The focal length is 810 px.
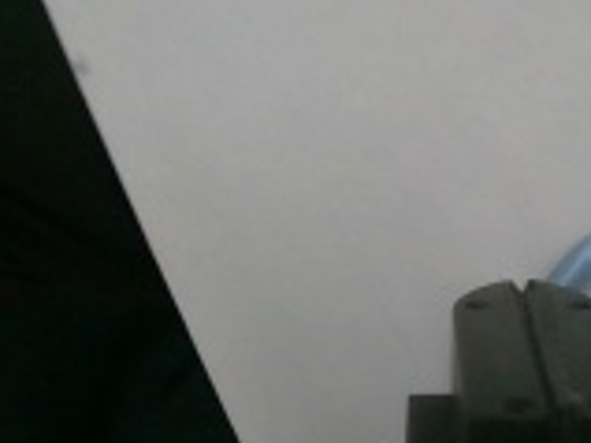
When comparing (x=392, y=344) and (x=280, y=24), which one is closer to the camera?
(x=392, y=344)

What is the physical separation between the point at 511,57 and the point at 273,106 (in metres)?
0.042

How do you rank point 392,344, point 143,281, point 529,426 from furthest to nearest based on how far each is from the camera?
1. point 143,281
2. point 392,344
3. point 529,426

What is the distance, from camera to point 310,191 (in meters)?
0.134

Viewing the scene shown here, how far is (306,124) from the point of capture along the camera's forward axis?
139 millimetres

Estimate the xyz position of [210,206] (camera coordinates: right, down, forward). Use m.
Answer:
(-0.014, -0.002, 0.143)

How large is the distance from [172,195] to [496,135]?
2.28 inches

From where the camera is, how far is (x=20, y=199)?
0.288 m

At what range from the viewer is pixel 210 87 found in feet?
0.499

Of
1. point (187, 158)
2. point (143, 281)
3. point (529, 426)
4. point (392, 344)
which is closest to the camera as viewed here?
point (529, 426)

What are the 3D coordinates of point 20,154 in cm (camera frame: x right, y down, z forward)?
(-9.0, -2.1, 29.7)

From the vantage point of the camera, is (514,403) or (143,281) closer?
(514,403)

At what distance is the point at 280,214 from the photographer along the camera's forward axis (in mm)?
136

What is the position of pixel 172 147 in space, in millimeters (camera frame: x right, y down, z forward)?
(-21, -13, 151)

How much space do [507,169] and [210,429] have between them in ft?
0.480

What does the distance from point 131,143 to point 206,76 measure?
0.060 ft

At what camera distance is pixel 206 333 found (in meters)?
0.135

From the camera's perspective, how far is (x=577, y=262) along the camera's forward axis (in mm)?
108

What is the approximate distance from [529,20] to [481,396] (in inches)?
2.89

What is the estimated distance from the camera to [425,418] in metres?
0.084

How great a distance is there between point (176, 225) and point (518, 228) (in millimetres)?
60

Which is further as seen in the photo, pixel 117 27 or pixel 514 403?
pixel 117 27

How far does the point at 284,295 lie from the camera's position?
13.0cm
